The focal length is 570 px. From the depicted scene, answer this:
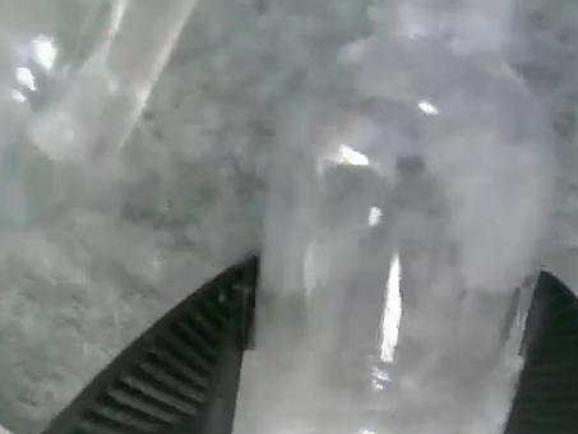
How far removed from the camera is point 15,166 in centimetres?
11.6

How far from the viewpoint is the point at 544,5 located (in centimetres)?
9.6

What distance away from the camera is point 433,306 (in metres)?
0.116

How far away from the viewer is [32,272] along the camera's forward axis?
126 mm

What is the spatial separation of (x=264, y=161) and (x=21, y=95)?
46 mm

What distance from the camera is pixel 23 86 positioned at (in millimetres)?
108

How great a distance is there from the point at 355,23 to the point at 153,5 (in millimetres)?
35

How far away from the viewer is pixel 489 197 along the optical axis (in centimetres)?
10.4

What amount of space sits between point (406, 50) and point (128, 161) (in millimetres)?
57

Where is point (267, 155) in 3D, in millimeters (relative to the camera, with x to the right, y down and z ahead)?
(-4, -12, 111)

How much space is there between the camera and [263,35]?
0.101 meters

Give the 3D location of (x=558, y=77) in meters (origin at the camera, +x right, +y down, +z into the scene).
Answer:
(0.049, -0.025, 0.101)

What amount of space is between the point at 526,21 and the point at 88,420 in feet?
0.312

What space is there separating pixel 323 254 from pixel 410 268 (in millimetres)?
17

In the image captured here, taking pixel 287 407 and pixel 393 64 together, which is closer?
pixel 393 64

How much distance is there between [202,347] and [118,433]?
0.071ft

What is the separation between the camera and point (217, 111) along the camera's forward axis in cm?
10.8

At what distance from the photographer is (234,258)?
121 millimetres

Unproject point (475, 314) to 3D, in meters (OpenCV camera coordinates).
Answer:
(0.038, 0.020, 0.116)

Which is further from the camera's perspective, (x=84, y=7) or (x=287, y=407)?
(x=287, y=407)
